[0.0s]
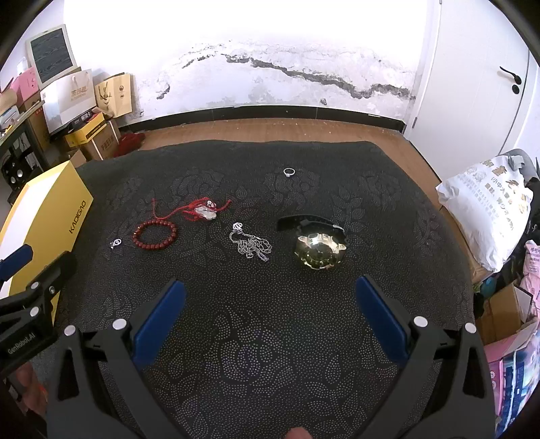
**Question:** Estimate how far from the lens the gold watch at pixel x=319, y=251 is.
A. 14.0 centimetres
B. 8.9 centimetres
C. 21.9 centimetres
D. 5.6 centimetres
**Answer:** C

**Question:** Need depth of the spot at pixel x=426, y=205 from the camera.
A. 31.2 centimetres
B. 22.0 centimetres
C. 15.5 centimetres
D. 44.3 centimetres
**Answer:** A

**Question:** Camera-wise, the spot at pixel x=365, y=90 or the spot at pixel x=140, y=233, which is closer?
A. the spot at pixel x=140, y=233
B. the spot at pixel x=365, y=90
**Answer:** A

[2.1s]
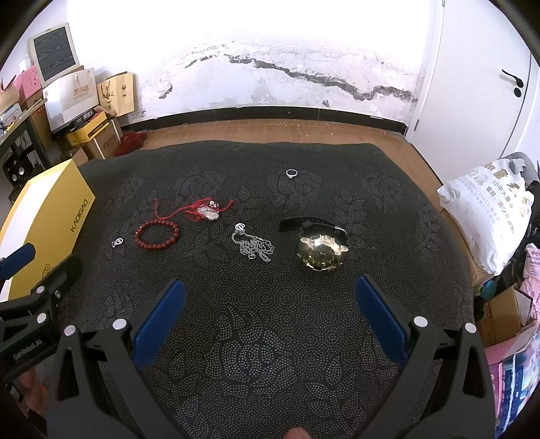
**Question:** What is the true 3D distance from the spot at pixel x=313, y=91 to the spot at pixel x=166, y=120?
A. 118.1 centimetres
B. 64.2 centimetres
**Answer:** A

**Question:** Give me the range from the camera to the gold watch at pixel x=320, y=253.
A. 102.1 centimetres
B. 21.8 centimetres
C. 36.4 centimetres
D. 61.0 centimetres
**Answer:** B

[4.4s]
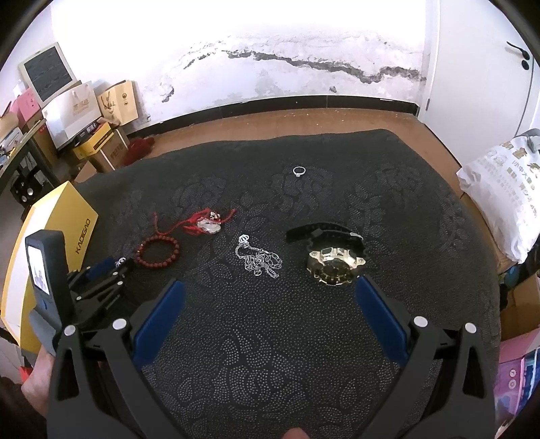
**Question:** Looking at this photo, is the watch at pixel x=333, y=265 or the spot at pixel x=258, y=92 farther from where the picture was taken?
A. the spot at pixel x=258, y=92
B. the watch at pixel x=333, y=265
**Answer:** A

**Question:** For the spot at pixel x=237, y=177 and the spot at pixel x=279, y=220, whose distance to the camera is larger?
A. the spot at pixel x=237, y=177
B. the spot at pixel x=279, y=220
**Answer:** A

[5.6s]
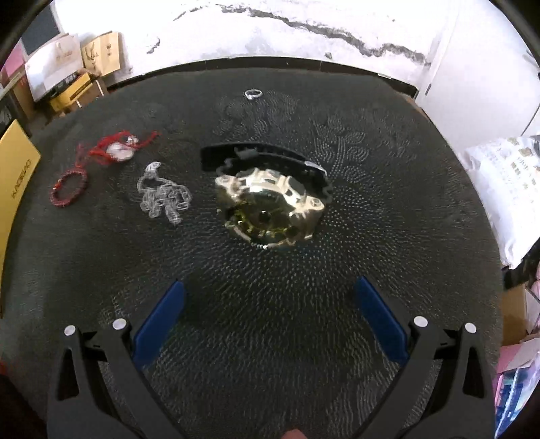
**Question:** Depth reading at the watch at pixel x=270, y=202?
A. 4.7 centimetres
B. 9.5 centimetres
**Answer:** B

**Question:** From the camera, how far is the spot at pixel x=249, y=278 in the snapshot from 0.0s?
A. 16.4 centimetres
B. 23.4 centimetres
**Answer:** B

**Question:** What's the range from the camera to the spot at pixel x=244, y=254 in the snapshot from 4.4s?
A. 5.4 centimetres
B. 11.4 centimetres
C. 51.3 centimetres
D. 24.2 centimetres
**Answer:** D

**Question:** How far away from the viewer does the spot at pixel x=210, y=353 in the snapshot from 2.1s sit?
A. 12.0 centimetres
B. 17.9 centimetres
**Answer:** B

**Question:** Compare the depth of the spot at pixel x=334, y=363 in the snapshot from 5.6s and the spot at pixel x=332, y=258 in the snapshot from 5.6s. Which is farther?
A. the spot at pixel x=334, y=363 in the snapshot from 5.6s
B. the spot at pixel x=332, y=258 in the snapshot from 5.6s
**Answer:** B

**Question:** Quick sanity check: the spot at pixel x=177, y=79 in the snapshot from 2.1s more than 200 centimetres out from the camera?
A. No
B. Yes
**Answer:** A

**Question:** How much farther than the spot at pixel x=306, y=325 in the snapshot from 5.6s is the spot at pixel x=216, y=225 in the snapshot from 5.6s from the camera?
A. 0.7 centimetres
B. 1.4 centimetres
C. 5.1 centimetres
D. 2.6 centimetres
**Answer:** D

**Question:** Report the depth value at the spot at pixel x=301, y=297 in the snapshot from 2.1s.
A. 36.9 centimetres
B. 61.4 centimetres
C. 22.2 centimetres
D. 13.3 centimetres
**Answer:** C

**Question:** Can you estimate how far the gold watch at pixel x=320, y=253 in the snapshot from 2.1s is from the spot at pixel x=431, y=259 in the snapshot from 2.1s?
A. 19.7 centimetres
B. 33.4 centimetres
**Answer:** A

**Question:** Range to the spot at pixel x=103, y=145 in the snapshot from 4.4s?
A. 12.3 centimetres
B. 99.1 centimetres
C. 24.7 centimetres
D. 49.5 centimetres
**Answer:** B

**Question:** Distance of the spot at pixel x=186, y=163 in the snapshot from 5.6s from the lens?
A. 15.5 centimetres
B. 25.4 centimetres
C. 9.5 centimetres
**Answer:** A

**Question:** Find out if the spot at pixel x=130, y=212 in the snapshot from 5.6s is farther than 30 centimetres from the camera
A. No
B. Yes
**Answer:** A

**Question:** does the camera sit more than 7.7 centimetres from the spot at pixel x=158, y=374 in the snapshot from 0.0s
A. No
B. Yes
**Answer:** B

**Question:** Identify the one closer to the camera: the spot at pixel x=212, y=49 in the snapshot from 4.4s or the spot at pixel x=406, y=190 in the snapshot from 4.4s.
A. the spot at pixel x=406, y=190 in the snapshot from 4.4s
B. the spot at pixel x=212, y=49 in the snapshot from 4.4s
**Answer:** A

